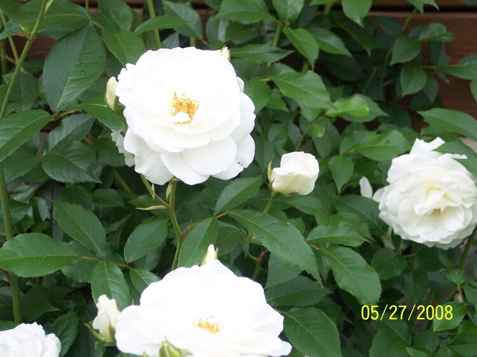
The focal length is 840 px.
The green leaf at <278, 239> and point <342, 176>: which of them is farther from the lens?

point <342, 176>

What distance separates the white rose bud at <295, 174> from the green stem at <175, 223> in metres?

0.086

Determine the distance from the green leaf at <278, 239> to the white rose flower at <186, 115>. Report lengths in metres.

0.110

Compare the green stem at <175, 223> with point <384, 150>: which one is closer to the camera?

green stem at <175, 223>

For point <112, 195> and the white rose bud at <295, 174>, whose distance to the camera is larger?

point <112, 195>

